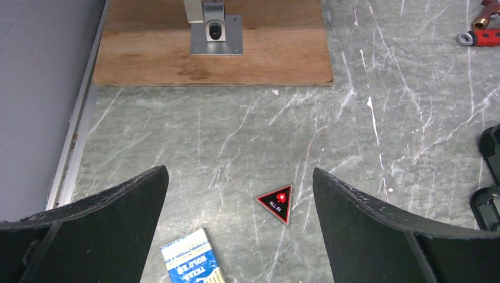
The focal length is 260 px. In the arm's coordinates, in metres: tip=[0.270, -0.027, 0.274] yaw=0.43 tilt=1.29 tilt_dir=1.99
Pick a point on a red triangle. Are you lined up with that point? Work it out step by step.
Red triangle: at (275, 200)
Where the gripper would land if lowered straight down: (234, 221)
Offset right in the image: about 0.062 m
Offset up in the image: about 0.032 m
Image right, in the arm's axes = (cos(yaw), sin(yaw)) = (cos(0.43), sin(0.43)) = (0.909, 0.417)
Image up, in the arm's axes = (-sin(yaw), cos(yaw)) = (-0.417, 0.909)
Move = offset right * image right + offset up * image up = 0.062 * (0.909, 0.417) + 0.032 * (-0.417, 0.909) = (0.043, 0.055) m
Goal = tip + move = (0.270, -0.027) + (0.043, 0.055) = (0.313, 0.028) m
Distance to move = sqrt(0.043^2 + 0.055^2) = 0.070 m
Lined up (within 0.02 m)? 0.070 >= 0.02, so no
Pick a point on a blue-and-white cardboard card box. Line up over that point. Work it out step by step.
Blue-and-white cardboard card box: at (188, 253)
Where the gripper would land if lowered straight down: (234, 221)
Offset right in the image: about -0.063 m
Offset up in the image: about -0.047 m
Image right, in the arm's axes = (cos(yaw), sin(yaw)) = (cos(0.43), sin(0.43)) = (0.909, 0.417)
Image up, in the arm's axes = (-sin(yaw), cos(yaw)) = (-0.417, 0.909)
Move = offset right * image right + offset up * image up = -0.063 * (0.909, 0.417) + (-0.047) * (-0.417, 0.909) = (-0.038, -0.069) m
Goal = tip + move = (0.270, -0.027) + (-0.038, -0.069) = (0.232, -0.096) m
Distance to move = sqrt((-0.038)^2 + (-0.069)^2) = 0.079 m
Lined up before moving (within 0.02 m)? 0.079 >= 0.02, so no
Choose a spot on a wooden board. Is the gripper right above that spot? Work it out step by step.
Wooden board: at (144, 58)
Where the gripper would land if lowered straight down: (234, 221)
Offset right in the image: about -0.178 m
Offset up in the image: about 0.285 m
Image right, in the arm's axes = (cos(yaw), sin(yaw)) = (cos(0.43), sin(0.43)) = (0.909, 0.417)
Image up, in the arm's axes = (-sin(yaw), cos(yaw)) = (-0.417, 0.909)
Move = offset right * image right + offset up * image up = -0.178 * (0.909, 0.417) + 0.285 * (-0.417, 0.909) = (-0.281, 0.185) m
Goal = tip + move = (0.270, -0.027) + (-0.281, 0.185) = (-0.011, 0.158) m
Distance to move = sqrt((-0.281)^2 + 0.185^2) = 0.336 m
Lined up (within 0.02 m)? 0.336 >= 0.02, so no
